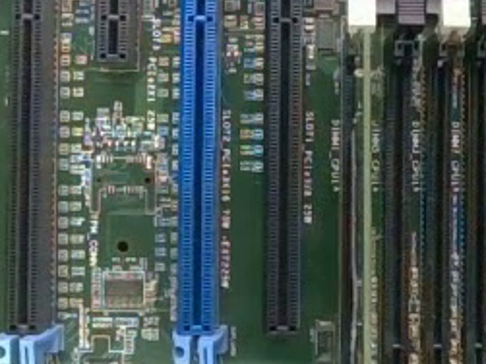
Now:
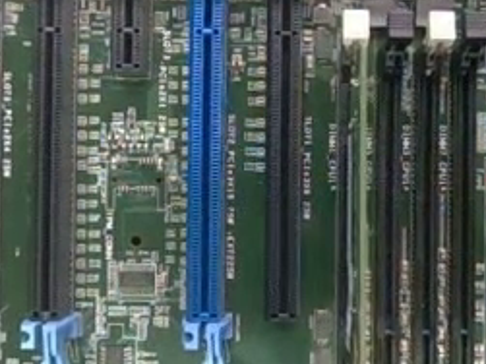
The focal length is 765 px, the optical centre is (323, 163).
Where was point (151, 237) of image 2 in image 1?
[140, 242]
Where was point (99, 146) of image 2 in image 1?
[83, 143]
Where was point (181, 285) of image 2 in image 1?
[171, 295]
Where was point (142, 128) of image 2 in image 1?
[129, 124]
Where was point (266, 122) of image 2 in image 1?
[263, 118]
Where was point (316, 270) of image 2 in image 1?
[318, 278]
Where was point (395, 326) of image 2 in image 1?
[404, 339]
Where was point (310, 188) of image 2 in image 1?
[312, 190]
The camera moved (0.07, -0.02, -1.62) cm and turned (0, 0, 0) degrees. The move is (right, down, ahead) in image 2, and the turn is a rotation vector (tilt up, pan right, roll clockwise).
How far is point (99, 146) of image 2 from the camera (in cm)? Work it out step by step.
Same point in image 1: (83, 143)
Lens distortion: small
Without the rotation = (83, 143) rotated by (0, 0, 0) degrees = (83, 143)
Shift in x = 83 − 99 = -16 px
Pixels from centre = 83 − 323 = -240 px
Depth = (focal length × move right − pixels from centre × move ahead) / shift = (765 × 0.07 − (-240) × (-1.62)) / (-16) = (53.55 − 388.8) / (-16) = -335.25 / (-16) = 21.0 cm
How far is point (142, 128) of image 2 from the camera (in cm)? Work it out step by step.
Same point in image 1: (129, 124)
Lens distortion: small
Without the rotation = (129, 124) rotated by (0, 0, 0) degrees = (129, 124)
Shift in x = 129 − 142 = -13 px
Pixels from centre = 129 − 323 = -194 px
Depth = (focal length × move right − pixels from centre × move ahead) / shift = (765 × 0.07 − (-194) × (-1.62)) / (-13) = (53.55 − 314.28) / (-13) = -260.73 / (-13) = 20.1 cm
